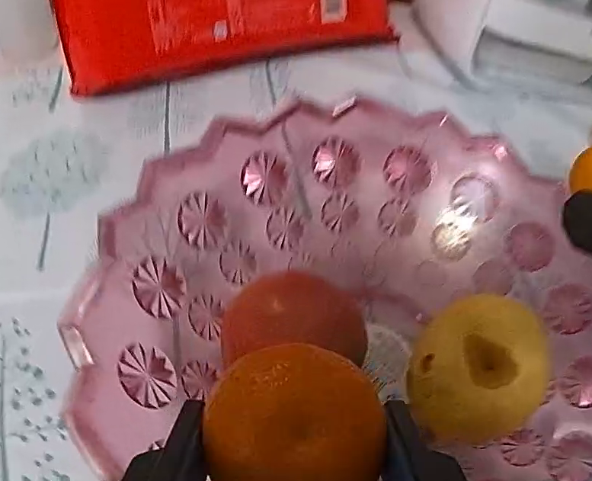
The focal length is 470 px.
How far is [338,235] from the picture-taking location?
271 millimetres

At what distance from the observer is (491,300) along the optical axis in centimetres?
20.2

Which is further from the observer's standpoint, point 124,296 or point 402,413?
point 124,296

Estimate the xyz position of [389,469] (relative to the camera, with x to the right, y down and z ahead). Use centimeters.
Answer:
(2.1, 5.1, 9.4)

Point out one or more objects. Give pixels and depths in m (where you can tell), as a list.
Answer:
- red apple (294,312): 0.187 m
- yellow apple (481,378): 0.186 m
- pink glass bowl (290,206)

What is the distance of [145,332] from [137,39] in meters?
0.235

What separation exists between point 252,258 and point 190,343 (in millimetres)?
61

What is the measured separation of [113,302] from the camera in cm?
18.6

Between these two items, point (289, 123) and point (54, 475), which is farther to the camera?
point (289, 123)

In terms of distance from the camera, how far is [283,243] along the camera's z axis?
0.853 ft

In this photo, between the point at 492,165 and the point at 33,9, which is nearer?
the point at 492,165

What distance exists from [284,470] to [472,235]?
0.213 metres

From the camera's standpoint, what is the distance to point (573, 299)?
22.7cm

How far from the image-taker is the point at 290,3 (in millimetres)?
349

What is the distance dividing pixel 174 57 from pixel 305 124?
0.147 meters

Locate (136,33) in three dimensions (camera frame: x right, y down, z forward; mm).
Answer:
(-117, -158, 314)

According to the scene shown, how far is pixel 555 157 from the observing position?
0.369 m

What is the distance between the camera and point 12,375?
0.709 ft
